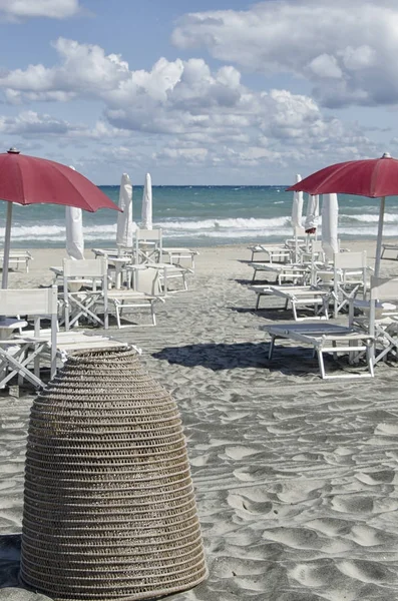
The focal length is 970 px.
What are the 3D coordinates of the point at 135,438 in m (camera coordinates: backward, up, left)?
(-3.60, -0.51, 0.23)

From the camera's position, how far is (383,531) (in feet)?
14.6

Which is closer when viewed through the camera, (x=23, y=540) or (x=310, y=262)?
(x=23, y=540)

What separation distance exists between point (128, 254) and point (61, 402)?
1296 cm

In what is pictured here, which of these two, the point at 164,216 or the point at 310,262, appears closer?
the point at 310,262

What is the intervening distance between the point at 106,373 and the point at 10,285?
38.5 feet

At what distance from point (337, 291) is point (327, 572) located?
818 centimetres

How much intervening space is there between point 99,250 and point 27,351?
8.77 meters

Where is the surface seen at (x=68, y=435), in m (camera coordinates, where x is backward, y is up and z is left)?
(-3.58, -0.50, 0.48)

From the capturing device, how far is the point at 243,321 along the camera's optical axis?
1144 centimetres

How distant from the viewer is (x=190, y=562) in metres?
3.73

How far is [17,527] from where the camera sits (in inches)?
177

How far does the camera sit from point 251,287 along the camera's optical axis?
1178 cm

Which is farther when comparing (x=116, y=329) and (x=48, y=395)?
(x=116, y=329)

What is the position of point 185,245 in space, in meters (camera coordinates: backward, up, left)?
(-29.28, 1.64, 0.39)

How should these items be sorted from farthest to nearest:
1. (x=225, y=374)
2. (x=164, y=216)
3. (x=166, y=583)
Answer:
(x=164, y=216), (x=225, y=374), (x=166, y=583)

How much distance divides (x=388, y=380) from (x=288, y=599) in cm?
455

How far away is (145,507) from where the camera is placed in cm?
357

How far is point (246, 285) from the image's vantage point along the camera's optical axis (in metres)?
15.4

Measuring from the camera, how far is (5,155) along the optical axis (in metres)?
7.78

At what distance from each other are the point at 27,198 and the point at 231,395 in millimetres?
2119

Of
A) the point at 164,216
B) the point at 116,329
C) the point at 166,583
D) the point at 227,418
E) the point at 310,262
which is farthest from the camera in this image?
the point at 164,216

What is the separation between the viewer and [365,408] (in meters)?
7.00
